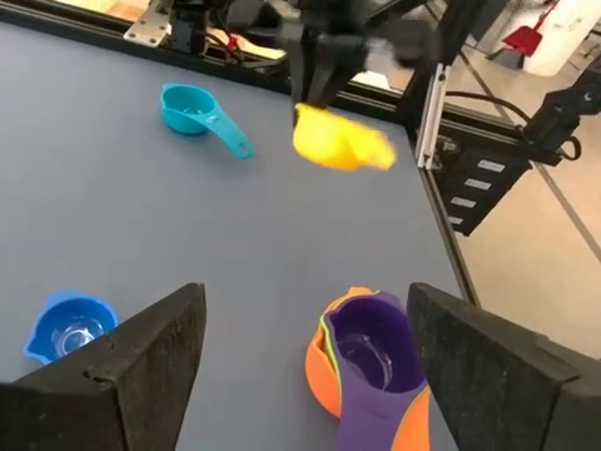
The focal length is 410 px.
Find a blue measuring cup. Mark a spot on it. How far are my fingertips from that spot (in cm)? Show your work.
Where the fingertips would meet: at (309, 300), depth ≈ 11.0 cm
Blue measuring cup: at (194, 114), depth ≈ 46.2 cm
Forward = object depth - fingertip depth = 46.2 - 11.0 = 35.2 cm
Right of the fingertips ≈ -9.8 cm
Down from the fingertips ≈ -14.9 cm
Total distance = √(forward² + right² + down²) = √(35.2² + (-9.8)² + (-14.9)²) = 39.5 cm
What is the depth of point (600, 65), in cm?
55.8
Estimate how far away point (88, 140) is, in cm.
43.5
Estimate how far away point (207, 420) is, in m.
0.287
